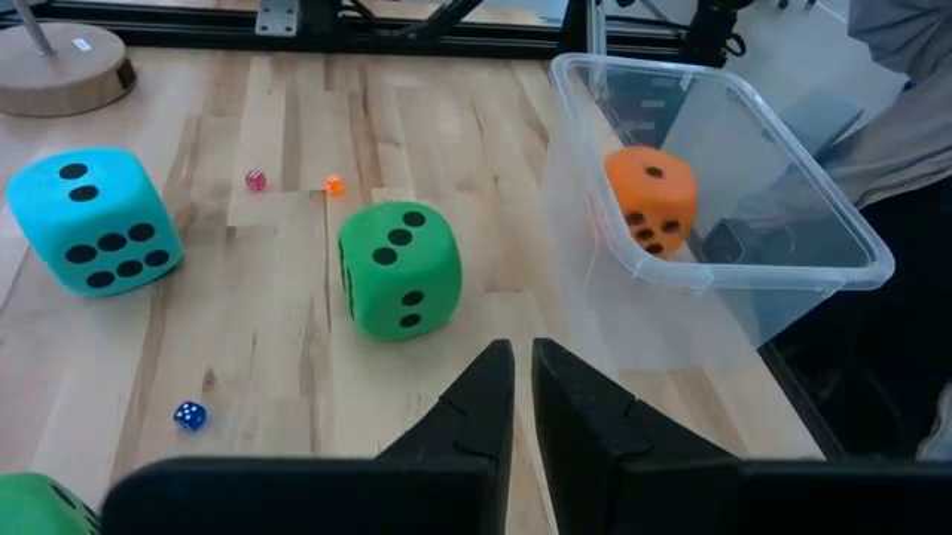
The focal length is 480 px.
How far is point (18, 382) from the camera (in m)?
0.32
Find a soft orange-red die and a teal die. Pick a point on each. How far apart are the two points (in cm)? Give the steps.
Soft orange-red die: pixel (652, 180), depth ≈ 42.3 cm
Teal die: pixel (84, 199), depth ≈ 32.3 cm
Gap in the image plane ≈ 42.1 cm
Depth gap = 42.3 − 32.3 = 10.0 cm
Distance = √(gap in the image plane² + depth gap²) = √(42.1² + 10.0²) = 43.3 cm
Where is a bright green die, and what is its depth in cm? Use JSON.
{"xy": [40, 510], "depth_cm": 20.8}
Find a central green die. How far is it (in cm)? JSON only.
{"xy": [402, 266], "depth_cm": 32.7}
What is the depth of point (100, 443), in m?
0.30
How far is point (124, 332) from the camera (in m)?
0.35
